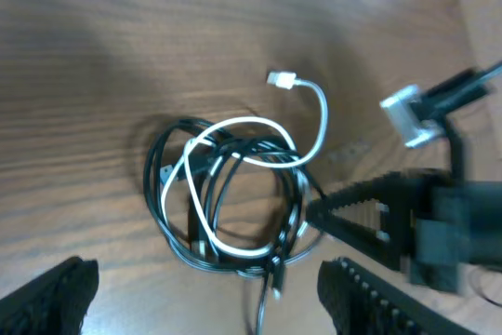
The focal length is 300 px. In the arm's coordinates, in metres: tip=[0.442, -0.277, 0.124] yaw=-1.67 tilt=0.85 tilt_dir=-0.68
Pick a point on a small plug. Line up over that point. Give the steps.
Small plug: pixel (281, 78)
Spot straight below the gripper: (106, 253)
Error right in the picture ≈ 0.150 m
Error up in the picture ≈ 0.166 m
Picture right, in the arm's axes = (cos(yaw), sin(yaw)) = (cos(-1.67), sin(-1.67)) = (-0.099, -0.995)
Picture up, in the arm's axes = (-sin(yaw), cos(yaw)) = (0.995, -0.099)
Move = error right · picture right + error up · picture up = 0.150 · (-0.099, -0.995) + 0.166 · (0.995, -0.099) = (0.150, -0.166) m
New position = tip + move = (0.442, -0.277) + (0.150, -0.166) = (0.592, -0.443) m
Distance to move = √(0.150² + (-0.166)²) = 0.224 m
Lined up to begin with (within 0.02 m)? 0.224 ≥ 0.02, so no
